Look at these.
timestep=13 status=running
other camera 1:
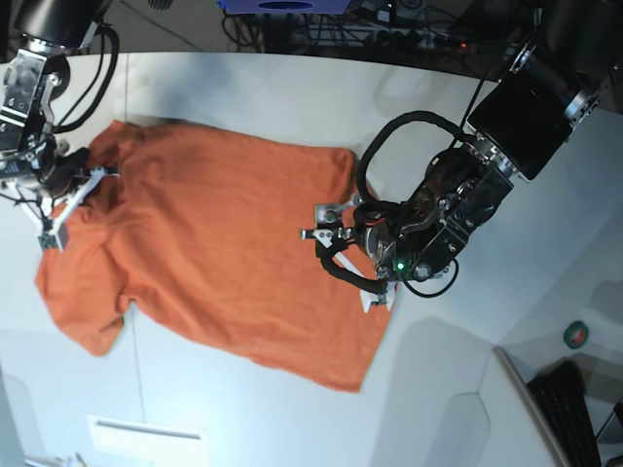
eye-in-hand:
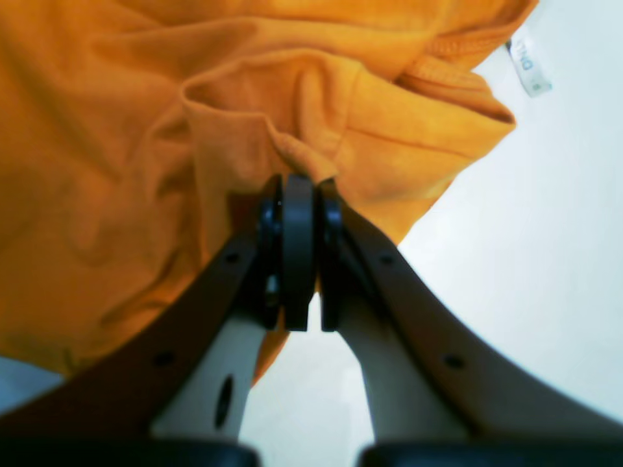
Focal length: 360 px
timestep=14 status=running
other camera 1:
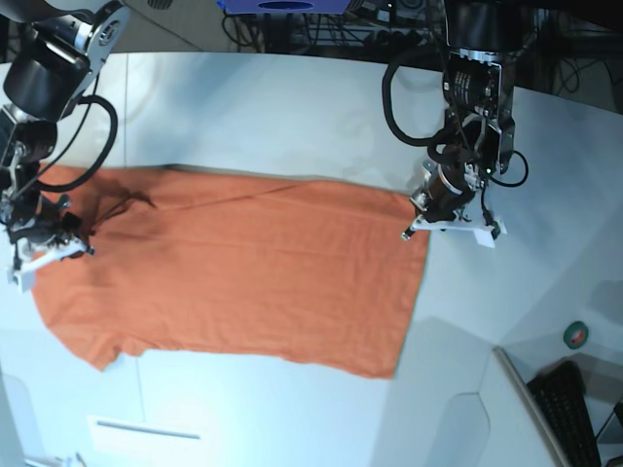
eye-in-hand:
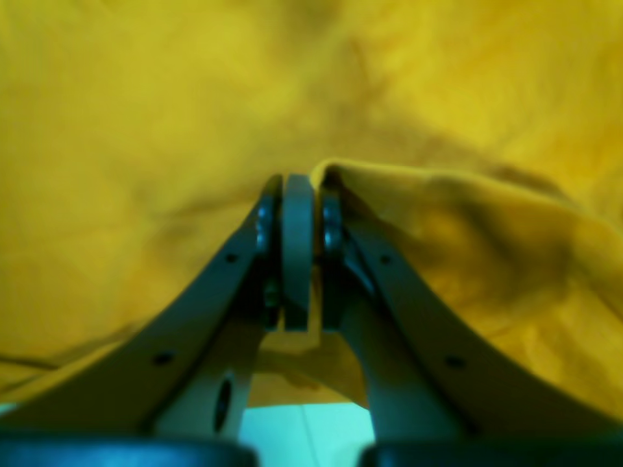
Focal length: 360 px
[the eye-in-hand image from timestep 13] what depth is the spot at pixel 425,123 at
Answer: Somewhere near 0.135 metres.
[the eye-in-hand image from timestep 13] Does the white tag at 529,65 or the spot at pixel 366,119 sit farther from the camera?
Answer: The farther one is the white tag at 529,65.
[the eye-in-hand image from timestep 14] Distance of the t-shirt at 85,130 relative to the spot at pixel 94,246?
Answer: About 0.070 metres.
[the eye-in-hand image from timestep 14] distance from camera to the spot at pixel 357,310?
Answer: The depth is 0.086 metres.
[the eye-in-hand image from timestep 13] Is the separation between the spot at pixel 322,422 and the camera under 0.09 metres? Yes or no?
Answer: No.
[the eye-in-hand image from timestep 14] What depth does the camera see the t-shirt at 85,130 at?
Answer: The t-shirt at 85,130 sits about 0.209 metres away.
